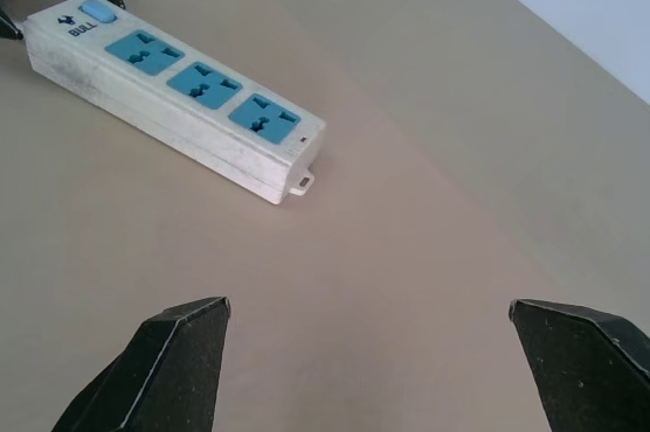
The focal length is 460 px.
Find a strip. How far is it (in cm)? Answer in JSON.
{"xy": [172, 84], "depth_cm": 25.4}
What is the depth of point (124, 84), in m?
0.251
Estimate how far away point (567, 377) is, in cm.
8.1
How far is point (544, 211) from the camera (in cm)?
38.2
